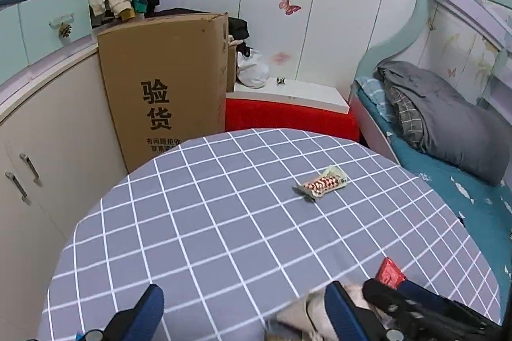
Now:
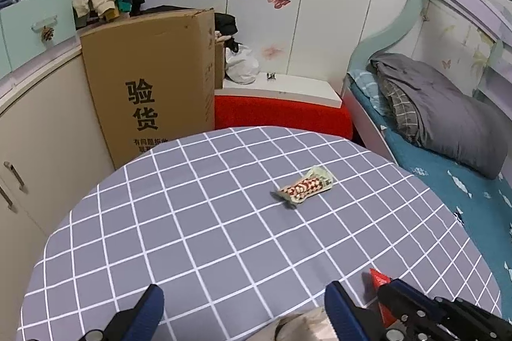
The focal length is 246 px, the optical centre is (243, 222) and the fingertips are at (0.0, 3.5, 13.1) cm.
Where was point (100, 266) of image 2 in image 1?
[134, 249]
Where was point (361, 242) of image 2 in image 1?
[373, 234]
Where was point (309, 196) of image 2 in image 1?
[326, 192]
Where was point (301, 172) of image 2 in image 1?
[318, 171]
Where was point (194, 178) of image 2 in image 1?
[222, 172]
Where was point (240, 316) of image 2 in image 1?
[270, 294]
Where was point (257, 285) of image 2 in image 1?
[284, 267]
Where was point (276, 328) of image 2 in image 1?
[306, 301]
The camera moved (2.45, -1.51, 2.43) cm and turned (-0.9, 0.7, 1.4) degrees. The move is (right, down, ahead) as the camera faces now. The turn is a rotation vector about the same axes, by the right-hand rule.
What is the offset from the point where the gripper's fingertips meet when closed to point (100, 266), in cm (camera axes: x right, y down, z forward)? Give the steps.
Same point in image 1: (134, 249)
Lens distortion: too large to triangulate
Depth ≈ 19.9 cm
Right of the camera ≈ -13.3 cm
Down from the camera ≈ 4.2 cm
Offset = (right, down, depth) − fingertips = (-13.3, 4.2, 19.9) − (0.0, 3.5, 13.1) = (-13.3, 0.7, 6.8) cm
If I closed now, would that point be between the fingertips? no
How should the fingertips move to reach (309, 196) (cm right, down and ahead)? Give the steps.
Same point in image 1: (326, 192)
Lens distortion: too large to triangulate
Depth ≈ 26.1 cm
Right of the camera ≈ 7.2 cm
Down from the camera ≈ -2.8 cm
Offset = (right, down, depth) − fingertips = (7.2, -2.8, 26.1) − (0.0, 3.5, 13.1) = (7.2, -6.3, 13.0) cm
If I closed now, would that point be between the fingertips? no
